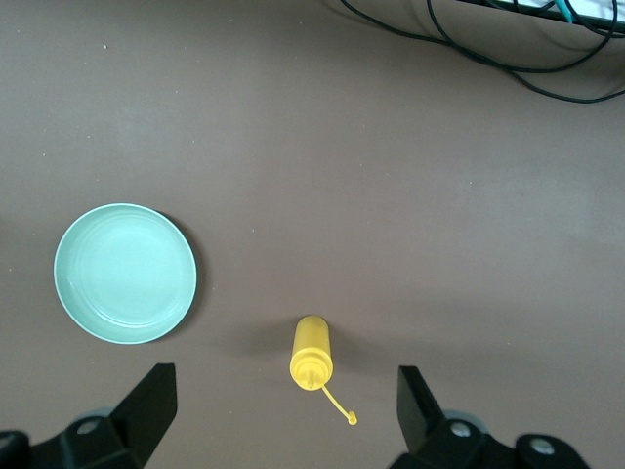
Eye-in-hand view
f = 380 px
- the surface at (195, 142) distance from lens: 0.53 meters
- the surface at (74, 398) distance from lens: 0.56 meters
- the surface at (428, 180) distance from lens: 0.54 meters
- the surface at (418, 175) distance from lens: 0.53 meters
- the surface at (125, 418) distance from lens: 0.11 meters
